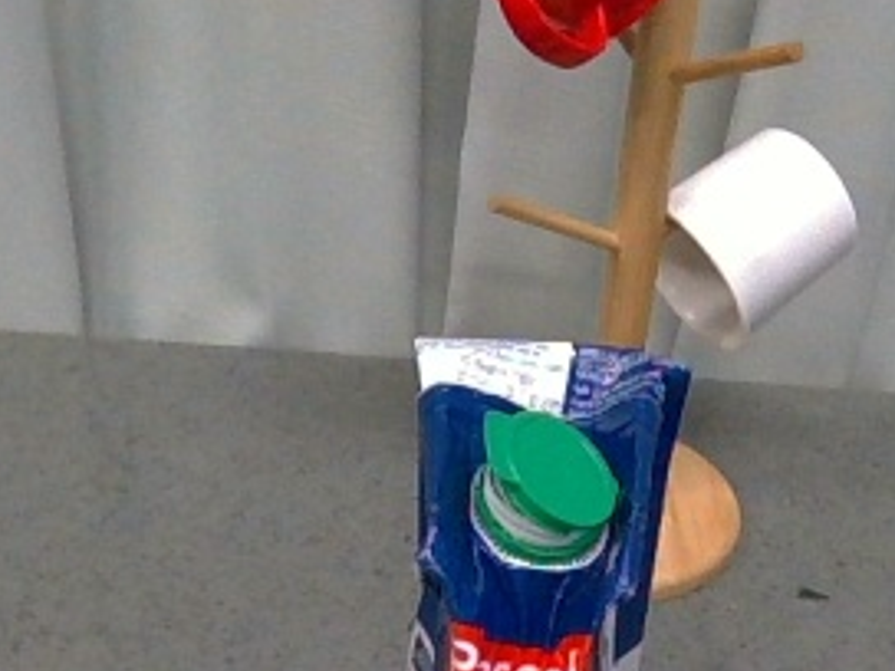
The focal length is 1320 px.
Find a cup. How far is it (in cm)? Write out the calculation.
Pixel: (758, 218)
Edges: (669, 299), (827, 164)
Span in pixels = √((827 - 669)² + (299 - 164)²) = 208 px
Actual span ≈ 8.7 cm
Distance = focal length · actual span / span in pixels = 1320 · 8.7 / 208 = 55.2 cm
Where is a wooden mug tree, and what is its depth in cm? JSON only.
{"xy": [702, 527], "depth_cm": 58.1}
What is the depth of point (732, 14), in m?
0.606
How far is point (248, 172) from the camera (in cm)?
66.7
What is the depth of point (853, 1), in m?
0.591
